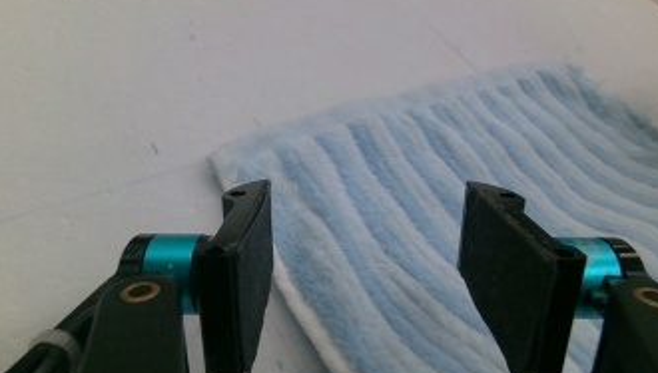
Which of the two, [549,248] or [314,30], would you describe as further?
[314,30]

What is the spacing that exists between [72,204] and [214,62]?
9.0 centimetres

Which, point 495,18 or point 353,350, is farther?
point 495,18

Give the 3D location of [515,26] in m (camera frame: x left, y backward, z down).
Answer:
(-0.135, -0.316, -0.116)

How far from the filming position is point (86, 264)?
0.406 ft

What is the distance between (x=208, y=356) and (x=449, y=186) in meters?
0.139

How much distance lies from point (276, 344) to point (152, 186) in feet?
0.221

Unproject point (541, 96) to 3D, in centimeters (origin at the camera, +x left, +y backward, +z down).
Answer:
(-12.9, -26.3, -5.4)

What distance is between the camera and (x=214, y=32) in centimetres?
20.7

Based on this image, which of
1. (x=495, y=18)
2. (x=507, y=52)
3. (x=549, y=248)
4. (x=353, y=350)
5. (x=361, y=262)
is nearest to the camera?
(x=549, y=248)

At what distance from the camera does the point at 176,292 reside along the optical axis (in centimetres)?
6.6

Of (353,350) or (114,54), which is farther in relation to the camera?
(114,54)

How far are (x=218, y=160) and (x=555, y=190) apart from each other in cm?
15.8

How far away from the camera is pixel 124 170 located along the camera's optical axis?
0.147 metres

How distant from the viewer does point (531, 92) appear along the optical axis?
10.36 inches

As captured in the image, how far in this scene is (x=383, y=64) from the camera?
0.232 metres

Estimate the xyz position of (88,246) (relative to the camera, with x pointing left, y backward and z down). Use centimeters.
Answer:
(7.2, -12.7, 1.8)

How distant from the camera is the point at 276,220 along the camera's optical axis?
5.97 inches

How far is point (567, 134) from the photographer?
0.802 ft

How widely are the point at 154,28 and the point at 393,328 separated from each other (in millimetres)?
165

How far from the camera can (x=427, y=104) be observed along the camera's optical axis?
0.728 ft

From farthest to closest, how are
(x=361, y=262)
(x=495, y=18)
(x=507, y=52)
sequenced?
1. (x=495, y=18)
2. (x=507, y=52)
3. (x=361, y=262)

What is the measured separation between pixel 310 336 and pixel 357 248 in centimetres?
3.8
